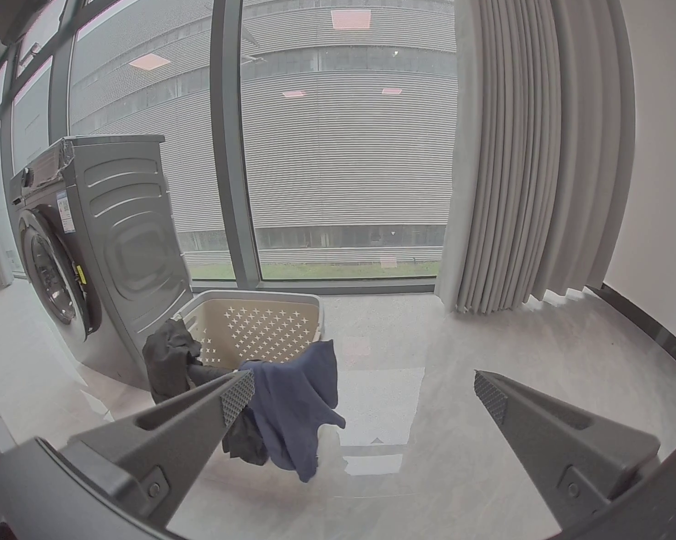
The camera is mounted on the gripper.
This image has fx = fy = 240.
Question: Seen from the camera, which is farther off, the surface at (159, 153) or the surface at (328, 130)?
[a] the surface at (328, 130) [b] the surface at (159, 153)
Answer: a

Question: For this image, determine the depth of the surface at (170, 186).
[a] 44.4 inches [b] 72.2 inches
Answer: a

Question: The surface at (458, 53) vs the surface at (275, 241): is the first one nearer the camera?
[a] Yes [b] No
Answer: a

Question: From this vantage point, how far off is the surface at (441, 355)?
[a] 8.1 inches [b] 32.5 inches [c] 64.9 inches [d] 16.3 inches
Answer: b

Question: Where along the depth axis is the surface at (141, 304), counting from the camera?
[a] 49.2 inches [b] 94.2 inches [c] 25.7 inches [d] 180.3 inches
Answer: c

